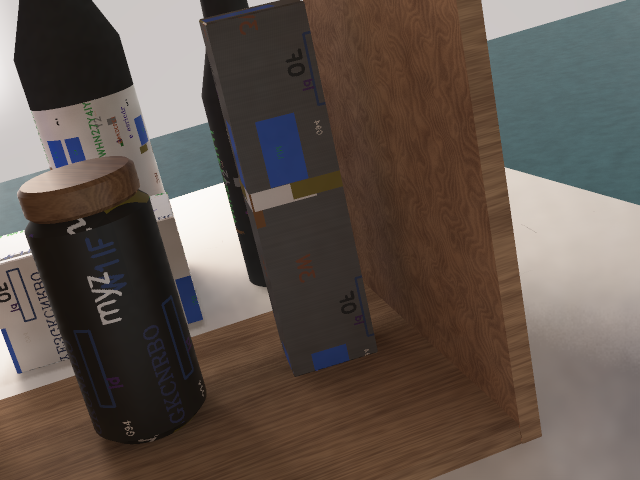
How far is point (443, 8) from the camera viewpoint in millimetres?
315

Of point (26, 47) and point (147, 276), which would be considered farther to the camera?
point (26, 47)

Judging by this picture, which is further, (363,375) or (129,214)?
(363,375)

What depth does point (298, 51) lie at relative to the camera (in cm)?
39.5

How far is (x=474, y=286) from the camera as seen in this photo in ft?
1.21

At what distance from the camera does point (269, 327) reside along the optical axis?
20.11 inches

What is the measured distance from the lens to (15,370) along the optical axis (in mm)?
555

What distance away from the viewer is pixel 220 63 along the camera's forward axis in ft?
1.27

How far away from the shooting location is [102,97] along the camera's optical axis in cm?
58.3

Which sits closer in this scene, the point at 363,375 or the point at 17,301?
the point at 363,375

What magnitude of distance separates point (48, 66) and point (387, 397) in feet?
1.09

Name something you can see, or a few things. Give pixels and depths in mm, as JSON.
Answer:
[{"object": "jar", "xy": [113, 298], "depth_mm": 384}]

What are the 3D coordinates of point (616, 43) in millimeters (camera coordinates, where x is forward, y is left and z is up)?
(4678, -1655, 1097)

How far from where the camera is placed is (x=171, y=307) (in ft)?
1.34

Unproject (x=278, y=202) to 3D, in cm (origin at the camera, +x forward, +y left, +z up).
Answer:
(41.5, 2.1, 1.9)

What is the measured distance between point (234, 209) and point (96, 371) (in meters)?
0.21

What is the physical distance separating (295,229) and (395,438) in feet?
0.38

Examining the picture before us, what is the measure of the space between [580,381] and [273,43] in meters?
0.22
